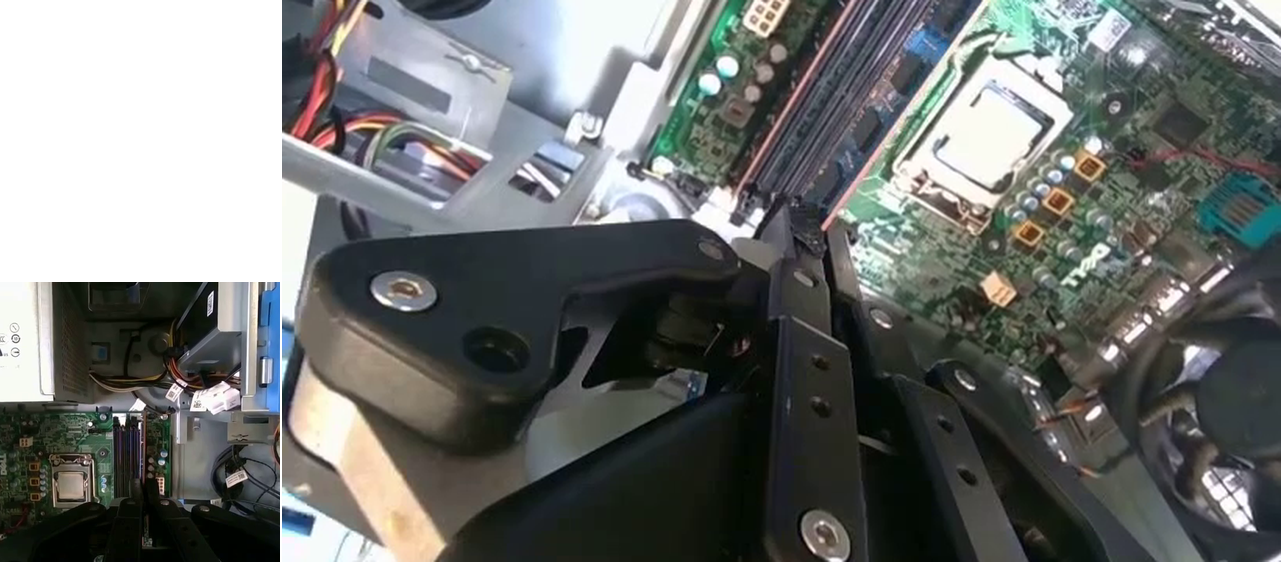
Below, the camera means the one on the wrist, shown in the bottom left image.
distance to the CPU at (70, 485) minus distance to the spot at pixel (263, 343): 141 millimetres
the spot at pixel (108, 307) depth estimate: 133 millimetres
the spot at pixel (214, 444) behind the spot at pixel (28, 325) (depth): 175 millimetres
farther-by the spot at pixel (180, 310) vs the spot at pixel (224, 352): 57 millimetres
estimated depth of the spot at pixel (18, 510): 274 millimetres
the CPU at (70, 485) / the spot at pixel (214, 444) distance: 186 millimetres
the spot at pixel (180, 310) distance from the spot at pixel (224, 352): 86 millimetres
